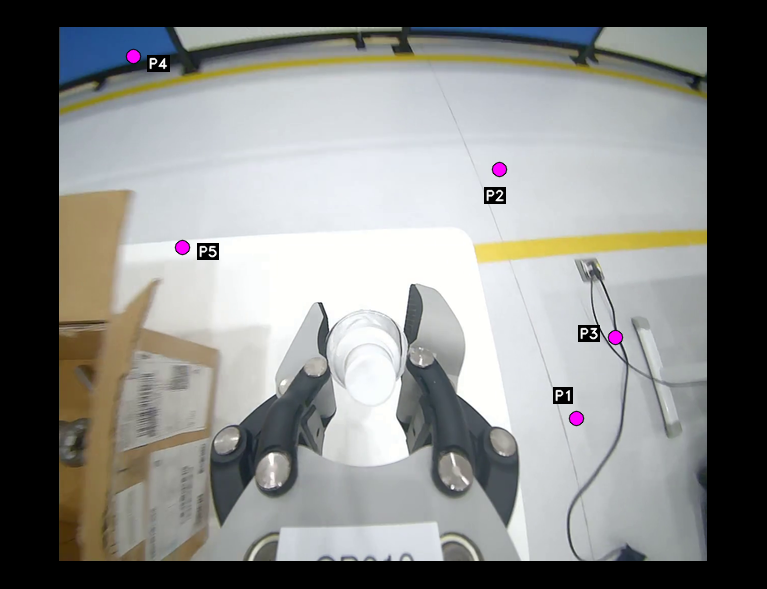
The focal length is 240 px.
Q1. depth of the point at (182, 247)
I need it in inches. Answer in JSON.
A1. {"answer_in": 15.2}

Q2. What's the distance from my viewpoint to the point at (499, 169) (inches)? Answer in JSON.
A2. {"answer_in": 50.3}

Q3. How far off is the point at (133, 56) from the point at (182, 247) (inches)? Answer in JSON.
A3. {"answer_in": 92.6}

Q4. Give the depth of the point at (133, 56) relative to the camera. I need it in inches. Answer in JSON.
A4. {"answer_in": 56.8}

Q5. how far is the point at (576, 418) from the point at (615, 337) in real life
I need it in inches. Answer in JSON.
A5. {"answer_in": 15.9}

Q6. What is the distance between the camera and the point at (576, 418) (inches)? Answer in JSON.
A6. {"answer_in": 33.3}

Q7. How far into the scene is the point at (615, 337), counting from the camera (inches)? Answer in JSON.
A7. {"answer_in": 37.9}

